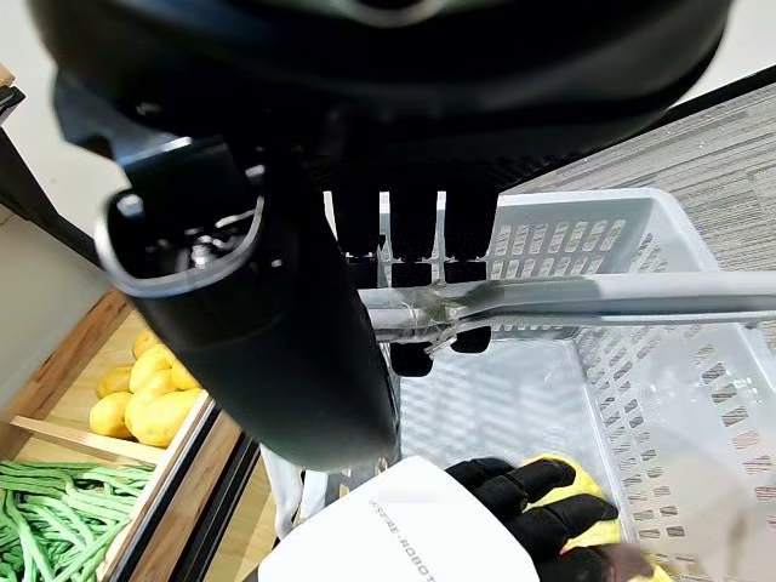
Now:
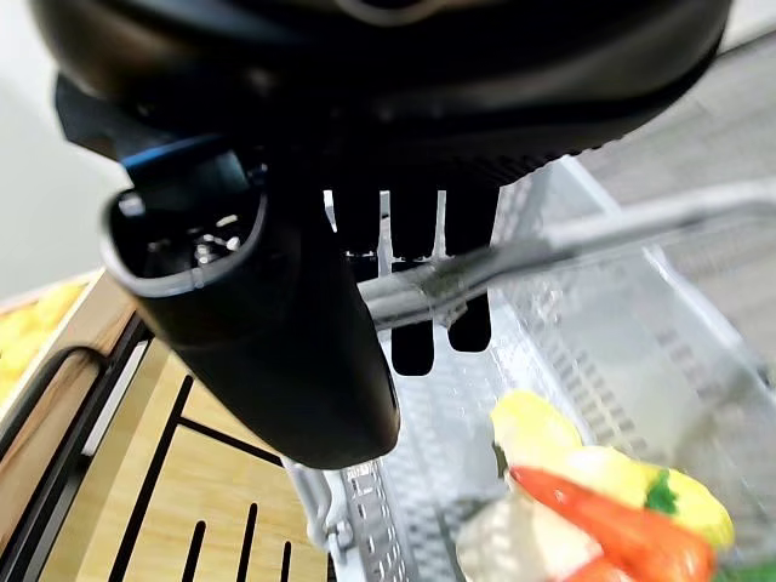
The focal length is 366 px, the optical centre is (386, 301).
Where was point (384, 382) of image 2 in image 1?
on the gripper
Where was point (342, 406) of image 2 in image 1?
on the gripper
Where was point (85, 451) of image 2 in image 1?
hidden
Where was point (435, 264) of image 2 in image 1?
moved
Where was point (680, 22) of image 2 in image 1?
on the gripper
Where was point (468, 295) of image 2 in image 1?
moved
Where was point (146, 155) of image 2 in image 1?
on the gripper
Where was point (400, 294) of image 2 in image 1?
moved
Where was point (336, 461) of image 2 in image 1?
on the gripper
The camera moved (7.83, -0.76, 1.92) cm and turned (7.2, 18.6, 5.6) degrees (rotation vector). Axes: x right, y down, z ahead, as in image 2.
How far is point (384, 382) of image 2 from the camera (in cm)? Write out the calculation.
Same point in image 1: it moves with the camera, so can't triangulate
Depth ≈ 8.1 cm
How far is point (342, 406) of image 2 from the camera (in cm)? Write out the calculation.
Same point in image 1: it moves with the camera, so can't triangulate
Depth ≈ 7.4 cm
